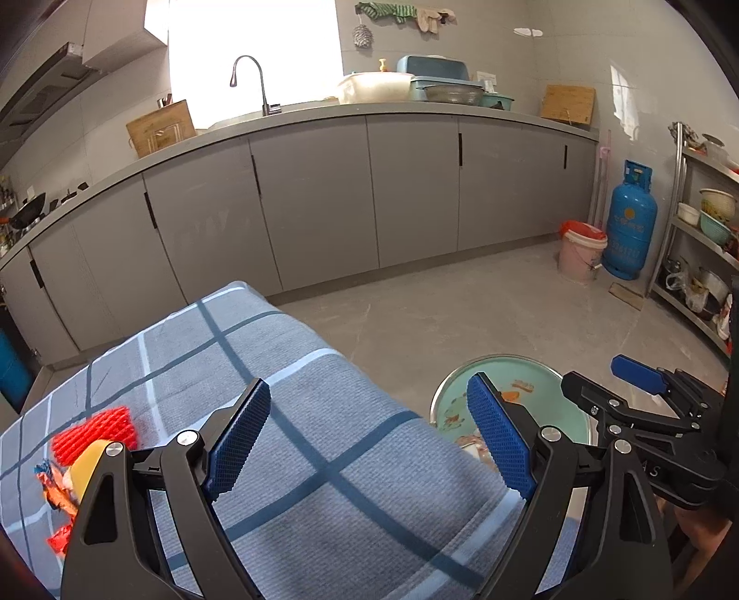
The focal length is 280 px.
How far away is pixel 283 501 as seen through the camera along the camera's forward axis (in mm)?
153

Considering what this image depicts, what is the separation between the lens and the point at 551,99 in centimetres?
133.9

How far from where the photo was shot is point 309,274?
116.5 centimetres

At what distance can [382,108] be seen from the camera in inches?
34.13

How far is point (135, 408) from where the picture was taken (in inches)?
8.32

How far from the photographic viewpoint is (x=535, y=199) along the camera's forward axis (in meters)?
1.307

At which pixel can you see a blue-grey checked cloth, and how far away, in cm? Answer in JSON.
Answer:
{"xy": [324, 461], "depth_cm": 17.9}

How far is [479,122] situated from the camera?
0.994 m

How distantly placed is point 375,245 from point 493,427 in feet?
3.716

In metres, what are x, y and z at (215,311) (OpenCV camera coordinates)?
(-0.202, 0.011, 0.346)

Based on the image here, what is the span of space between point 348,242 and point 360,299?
0.246 m

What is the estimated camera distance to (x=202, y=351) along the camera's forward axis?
0.931ft

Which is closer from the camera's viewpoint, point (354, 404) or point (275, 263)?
point (354, 404)

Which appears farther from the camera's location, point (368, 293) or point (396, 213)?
point (368, 293)

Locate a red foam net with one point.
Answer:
(92, 435)

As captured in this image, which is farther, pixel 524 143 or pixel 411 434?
pixel 524 143

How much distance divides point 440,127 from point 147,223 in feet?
3.963

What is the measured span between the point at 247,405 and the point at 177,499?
0.050 m

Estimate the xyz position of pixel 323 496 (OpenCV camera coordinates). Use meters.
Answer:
(-0.028, 0.128, 0.156)
